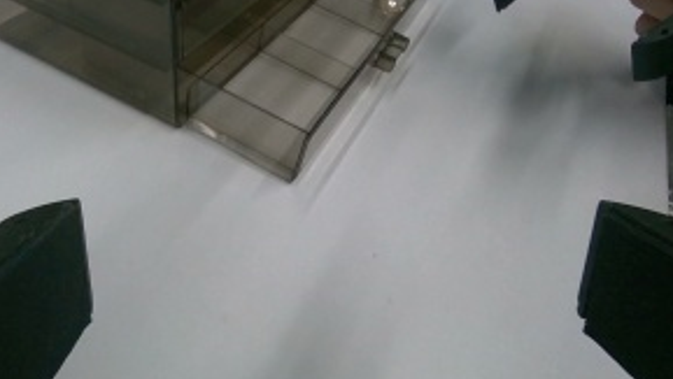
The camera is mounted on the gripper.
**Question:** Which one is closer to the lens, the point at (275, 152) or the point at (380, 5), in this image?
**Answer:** the point at (275, 152)

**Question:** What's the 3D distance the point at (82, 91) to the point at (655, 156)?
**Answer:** 33.6cm

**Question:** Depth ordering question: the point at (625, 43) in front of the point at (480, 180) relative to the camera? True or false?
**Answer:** false

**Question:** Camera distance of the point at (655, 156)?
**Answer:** 32.5cm

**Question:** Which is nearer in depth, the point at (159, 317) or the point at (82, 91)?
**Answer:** the point at (159, 317)

